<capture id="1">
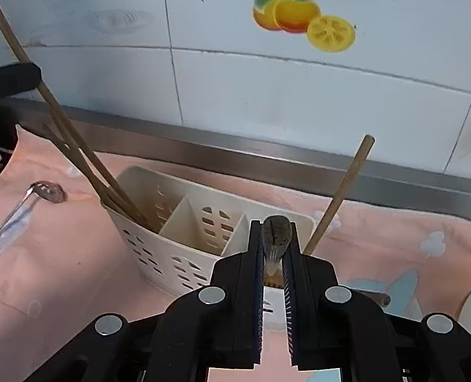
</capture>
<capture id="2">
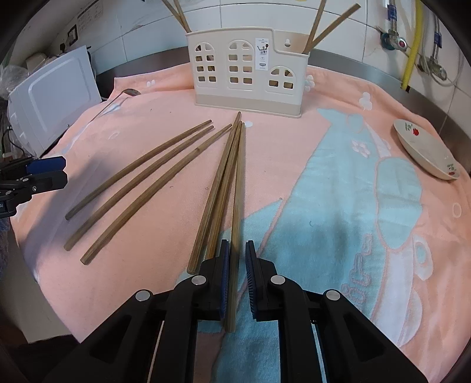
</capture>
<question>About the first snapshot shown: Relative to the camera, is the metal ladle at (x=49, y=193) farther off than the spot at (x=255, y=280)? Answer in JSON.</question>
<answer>{"value": true}</answer>
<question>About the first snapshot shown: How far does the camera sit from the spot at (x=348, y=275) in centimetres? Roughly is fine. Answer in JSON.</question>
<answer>{"value_cm": 38}</answer>
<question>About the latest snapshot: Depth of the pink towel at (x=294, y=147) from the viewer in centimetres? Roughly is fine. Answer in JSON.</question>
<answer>{"value_cm": 20}</answer>
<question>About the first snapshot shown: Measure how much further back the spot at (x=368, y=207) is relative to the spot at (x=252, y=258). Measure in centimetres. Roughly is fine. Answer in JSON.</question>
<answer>{"value_cm": 27}</answer>
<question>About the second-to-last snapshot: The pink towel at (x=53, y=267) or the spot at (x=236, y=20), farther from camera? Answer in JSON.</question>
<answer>{"value": "pink towel at (x=53, y=267)"}</answer>
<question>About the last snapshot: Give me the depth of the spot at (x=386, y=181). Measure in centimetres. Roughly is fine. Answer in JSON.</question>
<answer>{"value_cm": 17}</answer>
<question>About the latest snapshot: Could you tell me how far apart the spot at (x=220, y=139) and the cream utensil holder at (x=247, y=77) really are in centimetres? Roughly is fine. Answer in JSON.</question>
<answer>{"value_cm": 12}</answer>
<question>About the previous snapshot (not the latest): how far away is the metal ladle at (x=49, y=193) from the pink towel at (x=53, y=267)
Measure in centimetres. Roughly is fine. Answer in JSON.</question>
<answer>{"value_cm": 13}</answer>
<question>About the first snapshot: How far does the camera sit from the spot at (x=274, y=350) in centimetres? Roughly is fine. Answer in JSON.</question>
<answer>{"value_cm": 33}</answer>
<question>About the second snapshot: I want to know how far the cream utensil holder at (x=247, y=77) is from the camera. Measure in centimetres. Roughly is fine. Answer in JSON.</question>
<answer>{"value_cm": 23}</answer>
